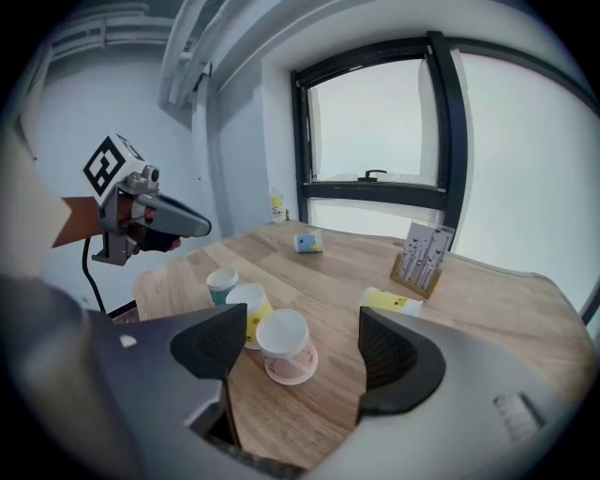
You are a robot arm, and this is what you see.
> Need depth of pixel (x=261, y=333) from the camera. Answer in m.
~0.125 metres
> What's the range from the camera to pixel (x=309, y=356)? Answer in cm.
~12.7 centimetres
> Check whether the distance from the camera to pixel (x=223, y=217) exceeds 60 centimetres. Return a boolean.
True
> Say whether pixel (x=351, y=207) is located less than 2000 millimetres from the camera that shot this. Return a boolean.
True
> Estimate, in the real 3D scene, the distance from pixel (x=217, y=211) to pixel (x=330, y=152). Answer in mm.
~1077 millimetres
